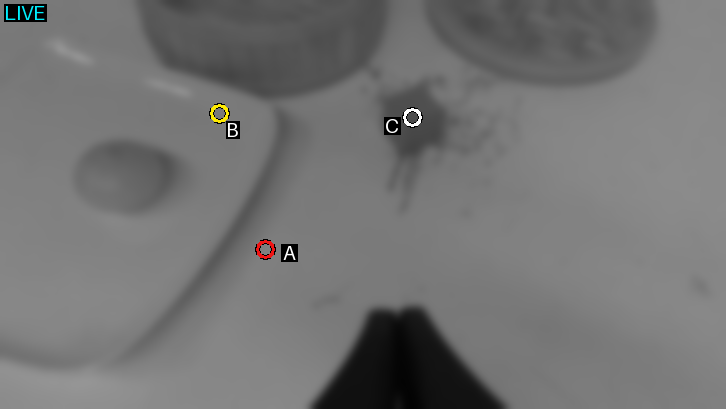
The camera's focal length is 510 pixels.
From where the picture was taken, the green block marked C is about 37.9 cm away.
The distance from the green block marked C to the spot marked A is 14.3 cm.
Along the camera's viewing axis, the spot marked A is 35.1 cm out.
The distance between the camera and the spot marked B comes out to 40.0 cm.
